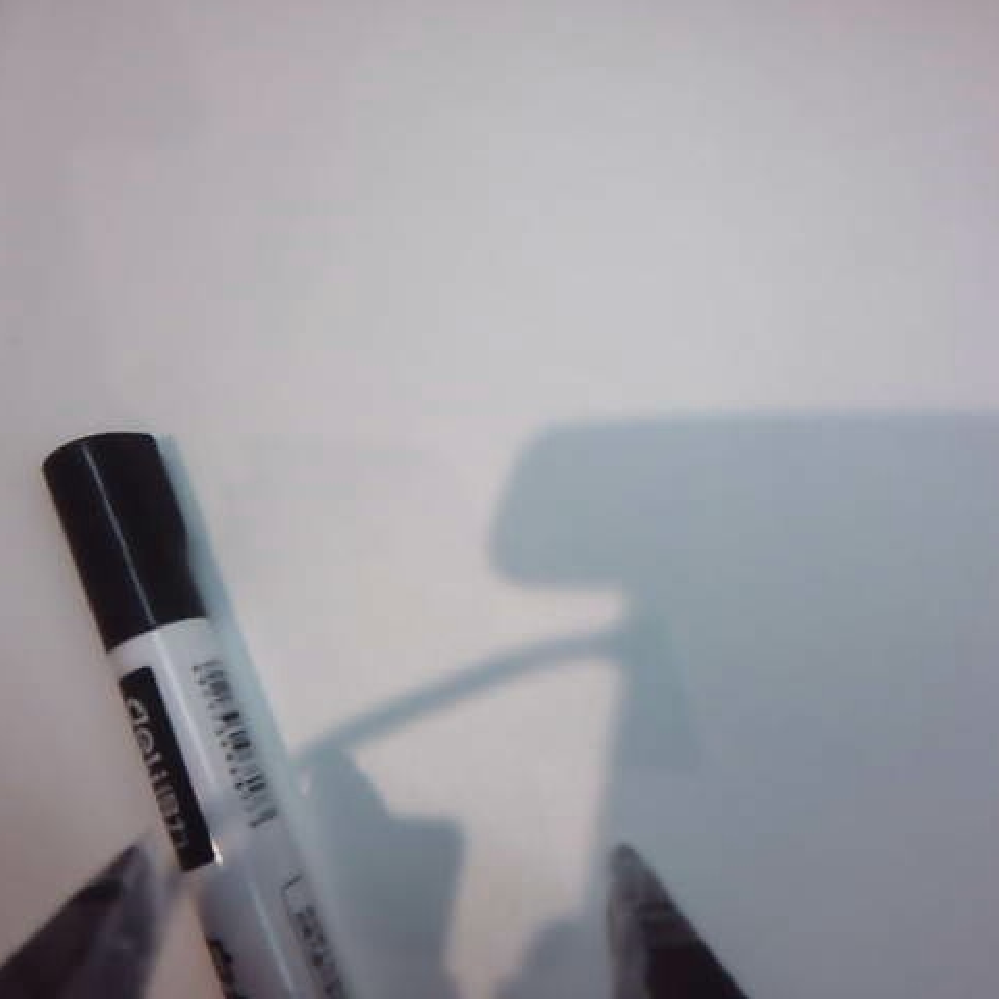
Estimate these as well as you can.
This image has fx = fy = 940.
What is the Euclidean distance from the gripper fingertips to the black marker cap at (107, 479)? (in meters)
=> 0.072 m.
